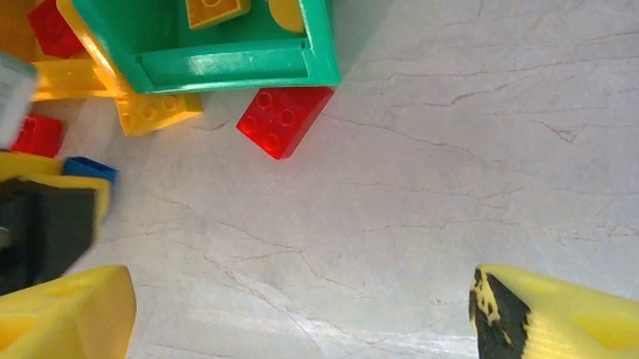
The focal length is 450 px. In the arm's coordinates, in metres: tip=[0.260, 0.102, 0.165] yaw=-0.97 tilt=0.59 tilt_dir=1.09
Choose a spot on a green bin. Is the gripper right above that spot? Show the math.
Green bin: at (232, 63)
Going straight down, the gripper lands at: (387, 200)
Offset right in the picture ≈ -0.071 m
Offset up in the picture ≈ 0.073 m
Picture right, in the arm's axes = (cos(yaw), sin(yaw)) = (cos(-0.97), sin(-0.97)) = (0.565, -0.825)
Picture up, in the arm's axes = (-sin(yaw), cos(yaw)) = (0.825, 0.565)
Move = offset right × picture right + offset up × picture up = -0.071 × (0.565, -0.825) + 0.073 × (0.825, 0.565) = (0.020, 0.100) m
Target = tip + move = (0.260, 0.102) + (0.020, 0.100) = (0.280, 0.202) m
Length of the move = √(0.020² + 0.100²) = 0.102 m
Lined up (within 0.02 m)? 0.102 ≥ 0.02, so no
